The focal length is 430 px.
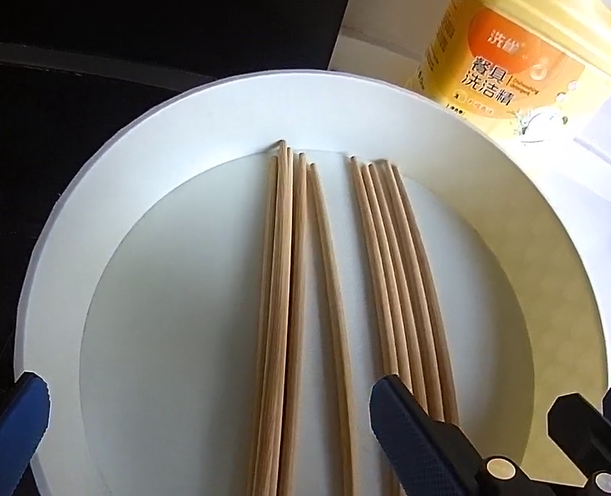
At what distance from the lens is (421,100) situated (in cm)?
23.7

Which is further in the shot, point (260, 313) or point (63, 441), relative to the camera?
point (260, 313)

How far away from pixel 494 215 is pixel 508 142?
0.237ft

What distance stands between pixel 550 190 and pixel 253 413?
344 mm

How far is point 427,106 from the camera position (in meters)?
0.239

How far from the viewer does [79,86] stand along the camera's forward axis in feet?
0.931

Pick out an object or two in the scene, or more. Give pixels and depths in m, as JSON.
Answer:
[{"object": "white round basin", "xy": [70, 240], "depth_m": 0.158}, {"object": "yellow dish-soap jug", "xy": [538, 38], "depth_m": 0.214}]

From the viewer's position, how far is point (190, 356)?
19.1 cm

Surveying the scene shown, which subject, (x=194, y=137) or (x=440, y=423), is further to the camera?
(x=194, y=137)

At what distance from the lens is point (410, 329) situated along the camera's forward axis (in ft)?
0.736

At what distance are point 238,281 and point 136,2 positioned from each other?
0.208 meters

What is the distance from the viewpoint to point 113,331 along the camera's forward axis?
0.186 m

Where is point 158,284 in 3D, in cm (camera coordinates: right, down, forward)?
(-7.3, 1.8, 20.3)

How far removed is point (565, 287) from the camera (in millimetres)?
225

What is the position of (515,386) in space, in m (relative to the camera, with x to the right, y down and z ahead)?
(0.133, 0.081, 0.231)

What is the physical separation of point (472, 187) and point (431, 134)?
1.72 inches

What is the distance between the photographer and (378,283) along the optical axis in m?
0.231

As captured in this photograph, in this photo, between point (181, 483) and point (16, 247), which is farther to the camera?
point (16, 247)
